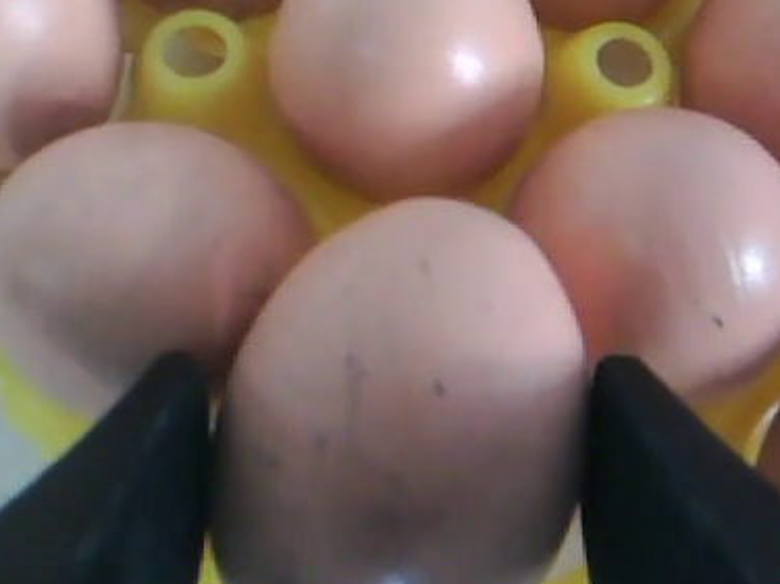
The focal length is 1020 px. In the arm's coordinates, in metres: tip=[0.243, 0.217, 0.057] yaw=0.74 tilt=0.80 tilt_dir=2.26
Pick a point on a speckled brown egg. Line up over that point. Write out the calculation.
Speckled brown egg: at (400, 449)
Going straight down, the gripper lands at: (398, 427)
Offset right in the picture ≈ -0.001 m
Offset up in the picture ≈ -0.006 m
Picture right, in the arm's axes = (cos(yaw), sin(yaw)) = (cos(0.74), sin(0.74)) = (0.738, 0.674)
Picture up, in the arm's axes = (-sin(yaw), cos(yaw)) = (-0.674, 0.738)
Move = offset right · picture right + offset up · picture up = -0.001 · (0.738, 0.674) + (-0.006) · (-0.674, 0.738) = (0.003, -0.005) m
Goal = tip + move = (0.243, 0.217) + (0.003, -0.005) = (0.246, 0.212) m
Distance to move = √(0.003² + (-0.005)²) = 0.006 m
Lined up to begin with (within 0.02 m)? 0.006 < 0.02, so yes
